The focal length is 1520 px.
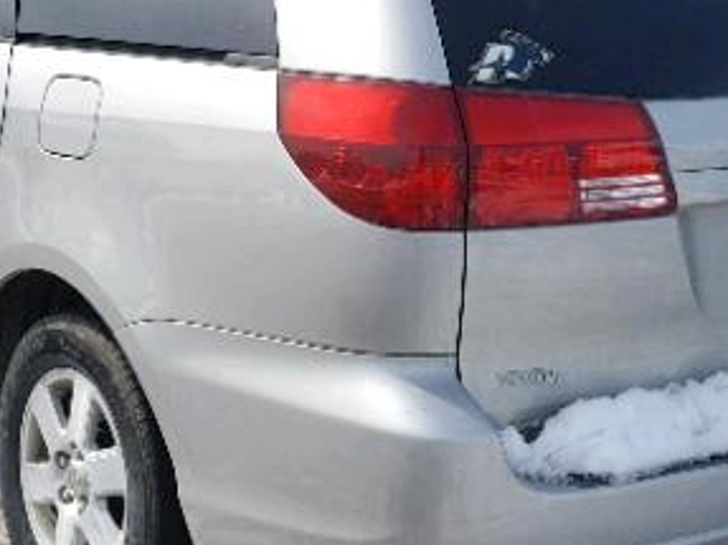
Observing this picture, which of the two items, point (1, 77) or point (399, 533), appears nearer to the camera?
point (399, 533)

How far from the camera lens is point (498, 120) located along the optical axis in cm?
246

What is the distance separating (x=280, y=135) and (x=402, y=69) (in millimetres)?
245

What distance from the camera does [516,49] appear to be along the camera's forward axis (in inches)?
99.3

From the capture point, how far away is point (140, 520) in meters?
2.93

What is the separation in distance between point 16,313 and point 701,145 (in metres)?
1.55

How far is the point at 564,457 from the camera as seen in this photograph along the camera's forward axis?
2.52m

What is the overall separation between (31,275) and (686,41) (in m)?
1.42

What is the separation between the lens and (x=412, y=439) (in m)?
2.43

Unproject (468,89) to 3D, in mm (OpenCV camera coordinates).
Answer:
(168, -297, 2469)

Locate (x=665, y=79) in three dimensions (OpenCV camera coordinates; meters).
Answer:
(0.52, -0.33, 2.61)

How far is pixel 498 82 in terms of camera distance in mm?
2485

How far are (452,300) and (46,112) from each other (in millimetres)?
1063

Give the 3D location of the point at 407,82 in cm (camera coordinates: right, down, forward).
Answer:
(7, -31, 247)

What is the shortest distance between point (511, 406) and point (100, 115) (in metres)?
1.00

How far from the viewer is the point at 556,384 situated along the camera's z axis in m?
2.55

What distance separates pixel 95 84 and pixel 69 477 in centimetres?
82

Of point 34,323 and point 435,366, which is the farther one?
point 34,323

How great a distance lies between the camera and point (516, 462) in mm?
2479

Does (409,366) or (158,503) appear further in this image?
(158,503)

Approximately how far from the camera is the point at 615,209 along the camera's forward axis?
8.31 ft
